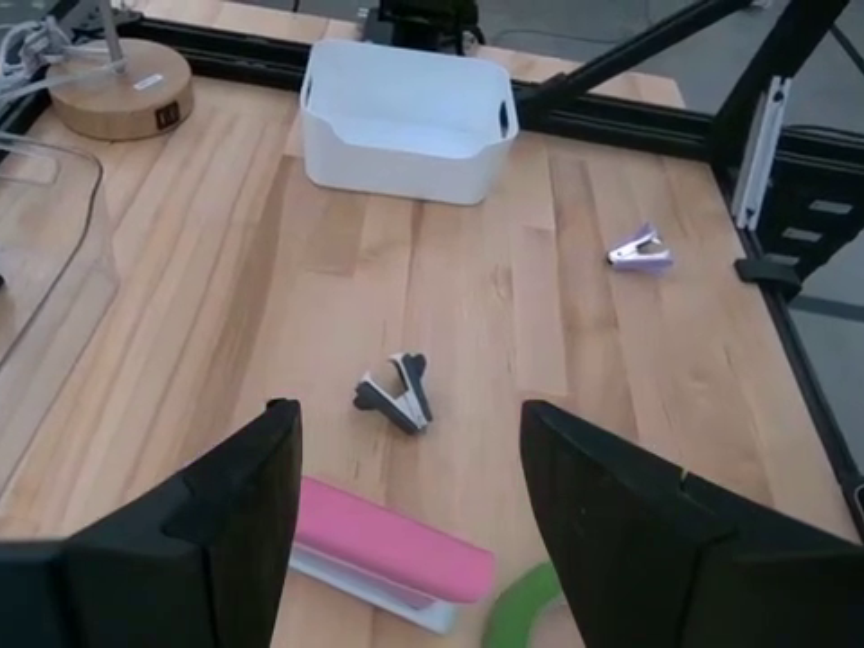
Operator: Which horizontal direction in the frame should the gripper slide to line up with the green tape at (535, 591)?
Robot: Right
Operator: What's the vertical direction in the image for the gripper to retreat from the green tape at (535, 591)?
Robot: Up
